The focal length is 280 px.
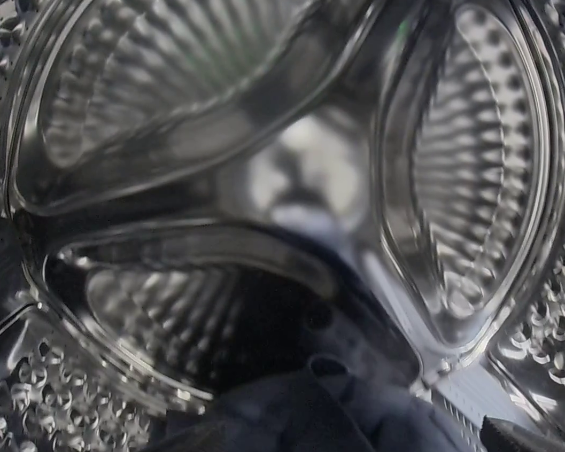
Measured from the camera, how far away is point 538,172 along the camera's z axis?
215 mm

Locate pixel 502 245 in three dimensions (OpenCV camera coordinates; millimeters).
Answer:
(227, 11, 233)

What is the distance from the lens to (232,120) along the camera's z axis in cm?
17.4

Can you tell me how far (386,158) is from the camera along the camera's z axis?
0.178 meters

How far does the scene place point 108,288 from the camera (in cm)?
23.3

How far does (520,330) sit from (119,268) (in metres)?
0.397

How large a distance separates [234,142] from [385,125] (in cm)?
9.7

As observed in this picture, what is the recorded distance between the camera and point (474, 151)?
0.205m

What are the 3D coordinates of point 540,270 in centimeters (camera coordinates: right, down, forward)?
(26.6, 3.4, 20.8)

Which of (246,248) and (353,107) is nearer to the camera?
(353,107)

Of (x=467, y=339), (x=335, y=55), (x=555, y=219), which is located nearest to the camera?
(x=335, y=55)

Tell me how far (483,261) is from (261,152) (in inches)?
9.33

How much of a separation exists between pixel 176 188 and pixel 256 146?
0.065 metres

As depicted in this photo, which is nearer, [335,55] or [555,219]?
[335,55]

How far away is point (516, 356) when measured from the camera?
0.199 metres

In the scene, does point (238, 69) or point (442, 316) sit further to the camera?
point (442, 316)

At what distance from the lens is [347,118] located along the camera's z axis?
173 mm

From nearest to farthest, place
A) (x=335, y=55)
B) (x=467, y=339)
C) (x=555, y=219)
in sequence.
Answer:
(x=335, y=55) < (x=555, y=219) < (x=467, y=339)

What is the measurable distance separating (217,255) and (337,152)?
0.114 m

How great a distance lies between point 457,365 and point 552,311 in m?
0.118

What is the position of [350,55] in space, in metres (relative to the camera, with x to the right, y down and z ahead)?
(0.038, -0.112, 0.166)

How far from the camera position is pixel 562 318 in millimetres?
165

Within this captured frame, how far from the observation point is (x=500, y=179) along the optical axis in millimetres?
219
